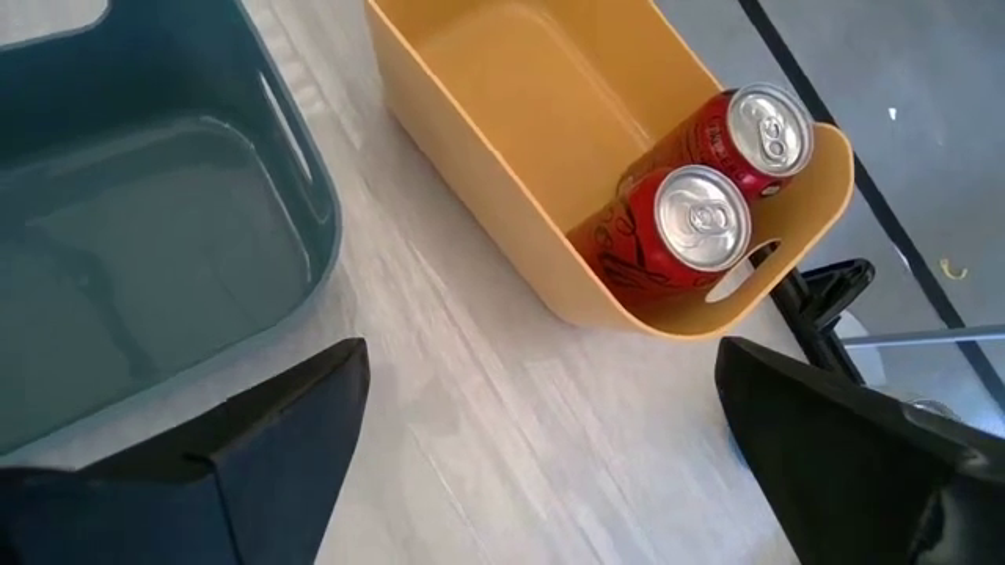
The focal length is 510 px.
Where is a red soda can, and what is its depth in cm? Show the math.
Location: (665, 240)
Edges: (633, 187), (707, 287)
Size in pixels = √((707 − 633)² + (287 − 187)²) = 124 px
Real size ≈ 6.3 cm
Depth = focal length × real size ÷ size in pixels = 510 × 6.3 ÷ 124 = 25.9 cm
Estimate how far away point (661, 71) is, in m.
0.356
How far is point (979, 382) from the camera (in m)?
1.551
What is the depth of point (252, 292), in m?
0.312
